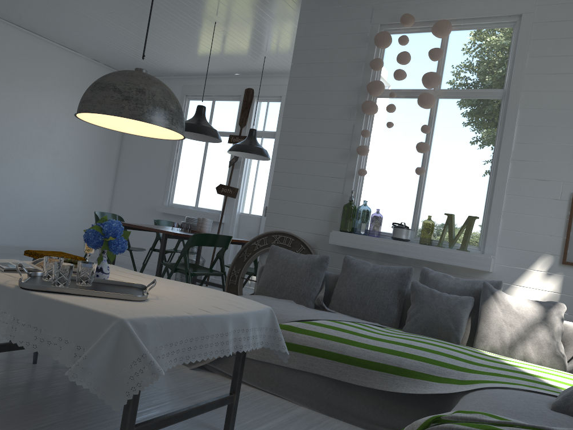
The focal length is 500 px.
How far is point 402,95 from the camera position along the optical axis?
4880 mm

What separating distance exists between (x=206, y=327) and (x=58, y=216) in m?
7.79

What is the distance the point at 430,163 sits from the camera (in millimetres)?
4688

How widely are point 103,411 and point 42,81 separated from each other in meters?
7.42

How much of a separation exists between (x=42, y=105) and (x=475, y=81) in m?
7.20

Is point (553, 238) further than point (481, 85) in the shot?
No

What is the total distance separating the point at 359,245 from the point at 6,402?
3054 millimetres

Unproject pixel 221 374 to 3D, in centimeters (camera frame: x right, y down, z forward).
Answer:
(-49, 120, 378)

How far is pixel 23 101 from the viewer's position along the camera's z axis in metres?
8.37

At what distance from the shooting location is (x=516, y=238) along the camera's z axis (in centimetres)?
419

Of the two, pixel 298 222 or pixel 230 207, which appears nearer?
pixel 298 222

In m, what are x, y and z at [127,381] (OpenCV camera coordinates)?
(-0.65, 0.68, 2.06)

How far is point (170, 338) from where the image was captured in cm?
222

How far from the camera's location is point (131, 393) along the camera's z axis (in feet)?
6.79

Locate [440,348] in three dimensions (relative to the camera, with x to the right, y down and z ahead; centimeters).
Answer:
(103, 89, 334)

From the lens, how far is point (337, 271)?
4.97 m

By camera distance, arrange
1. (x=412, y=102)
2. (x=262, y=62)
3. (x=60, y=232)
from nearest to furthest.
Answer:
(x=412, y=102), (x=262, y=62), (x=60, y=232)

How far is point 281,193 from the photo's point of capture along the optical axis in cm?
539

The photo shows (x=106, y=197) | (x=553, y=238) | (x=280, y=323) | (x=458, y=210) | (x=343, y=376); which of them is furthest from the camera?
(x=106, y=197)

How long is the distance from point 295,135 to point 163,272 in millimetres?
3689

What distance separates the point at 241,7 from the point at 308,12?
3.29 feet

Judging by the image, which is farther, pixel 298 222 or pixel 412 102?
pixel 298 222

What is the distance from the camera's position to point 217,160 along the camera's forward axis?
8.97m
